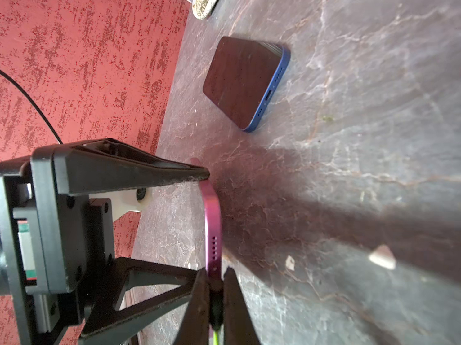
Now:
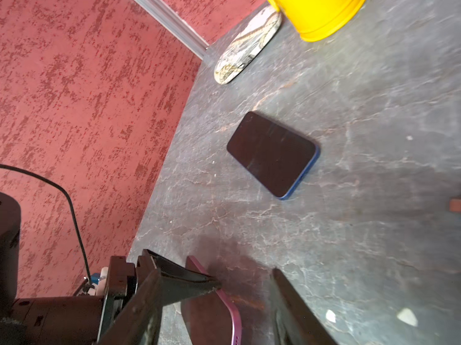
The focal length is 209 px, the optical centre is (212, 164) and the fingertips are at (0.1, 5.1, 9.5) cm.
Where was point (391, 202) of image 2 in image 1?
[374, 92]
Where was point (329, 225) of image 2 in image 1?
[295, 148]
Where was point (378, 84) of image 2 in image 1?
out of view
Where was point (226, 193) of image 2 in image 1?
[203, 140]
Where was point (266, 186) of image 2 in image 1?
[233, 121]
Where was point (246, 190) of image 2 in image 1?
[219, 132]
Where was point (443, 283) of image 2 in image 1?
[442, 199]
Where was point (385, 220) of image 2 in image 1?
[363, 122]
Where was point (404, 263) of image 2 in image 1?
[384, 179]
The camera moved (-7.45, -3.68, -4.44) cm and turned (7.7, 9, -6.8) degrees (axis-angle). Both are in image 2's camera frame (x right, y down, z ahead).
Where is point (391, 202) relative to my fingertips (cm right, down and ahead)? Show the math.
In image 1: (374, 92)
Lens distortion: small
With the camera's turn undone = (374, 92) rotated by (-7.7, -9, 6.8) degrees = (328, 143)
Parallax in x = 328 - 391 = -63 px
Pixels from centre = 328 - 212 = 116 px
Depth = (focal length * move right - pixels from centre * move ahead) / parallax = (209 * (-7.45) - 116 * (-4.44)) / (-63) = (-1557.05 - (-515.04)) / (-63) = -1042.01 / (-63) = 16.5 cm
Right of the camera ≈ 14.2 cm
Down from the camera ≈ 2.8 cm
From the fingertips = (right, down, depth) - fingertips = (14.2, 2.8, 16.5) - (0.1, 5.1, 9.5) = (14.1, -2.3, 7.0) cm
If I closed now, would that point be between the fingertips? no
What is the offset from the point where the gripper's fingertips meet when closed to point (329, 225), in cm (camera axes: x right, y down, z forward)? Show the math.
In image 1: (295, 148)
Lens distortion: small
With the camera's turn undone = (295, 148) rotated by (-7.7, -9, 6.8) degrees = (259, 184)
Parallax in x = 259 - 329 = -70 px
Pixels from centre = 259 - 212 = 47 px
Depth = (focal length * move right - pixels from centre * move ahead) / parallax = (209 * (-7.45) - 47 * (-4.44)) / (-70) = (-1557.05 - (-208.68)) / (-70) = -1348.37 / (-70) = 19.3 cm
Right of the camera ≈ 10.9 cm
Down from the camera ≈ 5.2 cm
From the fingertips = (right, down, depth) - fingertips = (10.9, 5.2, 19.3) - (0.1, 5.1, 9.5) = (10.8, 0.1, 9.8) cm
If I closed now, would that point be between the fingertips? no
